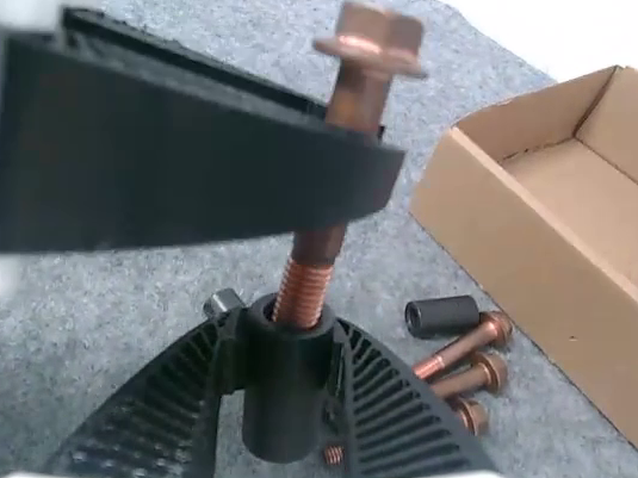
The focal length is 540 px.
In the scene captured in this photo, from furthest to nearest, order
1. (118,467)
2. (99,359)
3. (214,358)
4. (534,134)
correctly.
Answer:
(534,134), (99,359), (214,358), (118,467)

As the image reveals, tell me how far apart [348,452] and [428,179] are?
0.239 m

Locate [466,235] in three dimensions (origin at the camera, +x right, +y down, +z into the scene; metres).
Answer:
(0.083, -0.002, 0.301)

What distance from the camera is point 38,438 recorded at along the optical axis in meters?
0.216

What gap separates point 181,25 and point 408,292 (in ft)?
0.908

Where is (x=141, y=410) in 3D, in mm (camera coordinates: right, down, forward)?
(-30, 29, 91)

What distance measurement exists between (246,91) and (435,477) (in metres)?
0.080

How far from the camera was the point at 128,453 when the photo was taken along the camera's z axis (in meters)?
0.082

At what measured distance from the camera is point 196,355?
0.109 meters

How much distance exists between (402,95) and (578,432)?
0.855 ft

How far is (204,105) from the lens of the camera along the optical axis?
0.201ft

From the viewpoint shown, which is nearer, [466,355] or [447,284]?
[466,355]

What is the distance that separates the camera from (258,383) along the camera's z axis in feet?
0.406

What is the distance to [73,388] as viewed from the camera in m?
0.230

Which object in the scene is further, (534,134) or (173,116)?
(534,134)

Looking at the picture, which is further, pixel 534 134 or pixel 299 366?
pixel 534 134

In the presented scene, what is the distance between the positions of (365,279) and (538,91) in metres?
0.164

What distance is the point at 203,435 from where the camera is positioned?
90 millimetres

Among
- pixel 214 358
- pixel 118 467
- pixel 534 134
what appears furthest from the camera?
pixel 534 134

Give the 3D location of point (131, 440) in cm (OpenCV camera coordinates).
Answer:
(-2.9, 3.1, 8.5)

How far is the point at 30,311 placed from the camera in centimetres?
24.6

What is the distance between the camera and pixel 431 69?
1.459 feet

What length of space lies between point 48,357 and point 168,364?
16.2 cm
